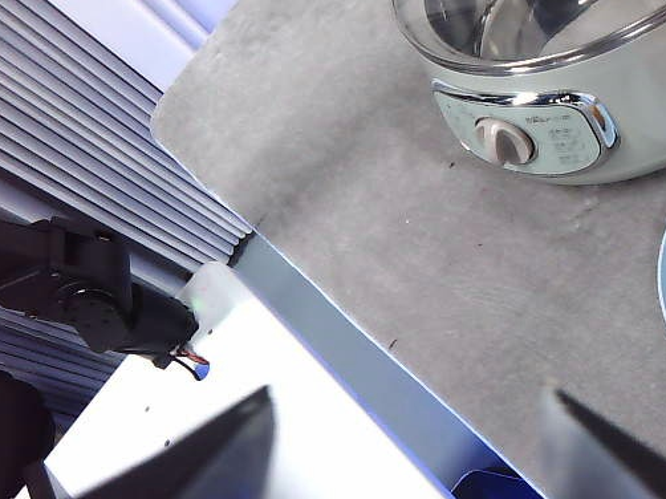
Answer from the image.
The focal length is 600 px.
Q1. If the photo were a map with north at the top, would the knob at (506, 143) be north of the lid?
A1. no

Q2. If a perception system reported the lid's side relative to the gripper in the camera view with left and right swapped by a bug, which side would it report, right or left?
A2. left

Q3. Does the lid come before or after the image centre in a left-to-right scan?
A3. after

